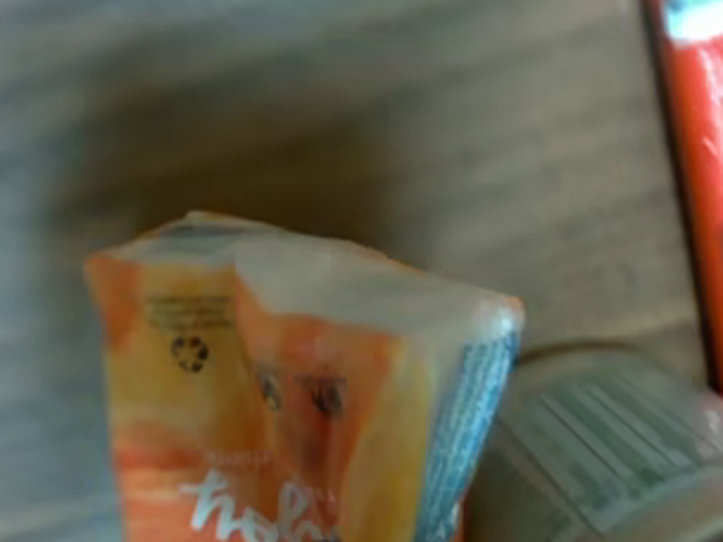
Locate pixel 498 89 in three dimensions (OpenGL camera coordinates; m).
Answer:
(0.023, 0.030, -0.127)

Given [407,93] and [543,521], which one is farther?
[407,93]

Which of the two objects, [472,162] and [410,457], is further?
[472,162]

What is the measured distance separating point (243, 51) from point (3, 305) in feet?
0.18

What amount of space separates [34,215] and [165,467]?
4.6cm

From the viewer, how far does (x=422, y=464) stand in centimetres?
7.9

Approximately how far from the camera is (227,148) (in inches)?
4.79

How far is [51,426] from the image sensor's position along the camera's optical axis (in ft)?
0.42

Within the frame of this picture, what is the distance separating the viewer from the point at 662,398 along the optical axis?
0.389 feet

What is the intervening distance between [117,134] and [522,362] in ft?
0.26

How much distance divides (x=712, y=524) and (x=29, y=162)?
0.10 m

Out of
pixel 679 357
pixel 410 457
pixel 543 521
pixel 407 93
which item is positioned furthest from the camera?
pixel 679 357

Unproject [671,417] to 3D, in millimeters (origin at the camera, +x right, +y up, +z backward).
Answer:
(46, -22, -111)

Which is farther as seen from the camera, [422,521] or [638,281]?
[638,281]

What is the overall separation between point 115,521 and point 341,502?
6.7 cm

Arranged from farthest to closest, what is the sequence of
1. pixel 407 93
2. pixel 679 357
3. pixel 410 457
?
1. pixel 679 357
2. pixel 407 93
3. pixel 410 457

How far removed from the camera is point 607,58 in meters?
0.13

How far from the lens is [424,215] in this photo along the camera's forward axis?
0.427ft

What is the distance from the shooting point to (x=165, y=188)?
12.1 centimetres

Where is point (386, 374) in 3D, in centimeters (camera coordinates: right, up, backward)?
(0.3, -1.0, -7.6)

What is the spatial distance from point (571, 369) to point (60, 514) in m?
0.09

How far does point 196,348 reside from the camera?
9.6 cm

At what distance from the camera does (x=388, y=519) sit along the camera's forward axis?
0.257ft
